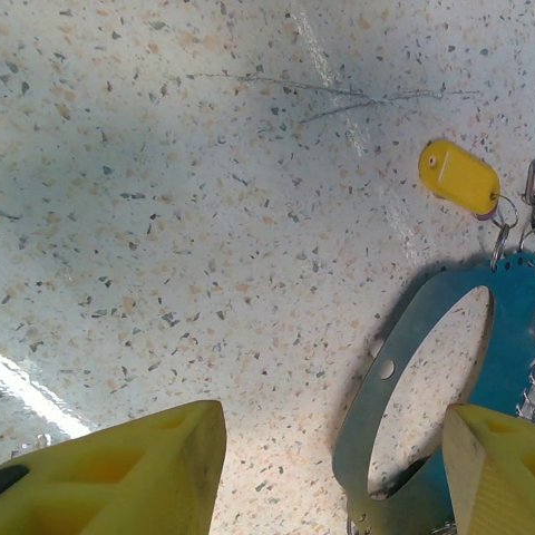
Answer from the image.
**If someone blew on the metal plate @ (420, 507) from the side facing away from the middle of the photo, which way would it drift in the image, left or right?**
left

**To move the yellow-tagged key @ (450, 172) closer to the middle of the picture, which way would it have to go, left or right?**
left

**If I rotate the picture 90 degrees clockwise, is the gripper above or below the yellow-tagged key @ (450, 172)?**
above

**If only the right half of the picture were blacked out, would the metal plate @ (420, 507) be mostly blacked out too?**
yes

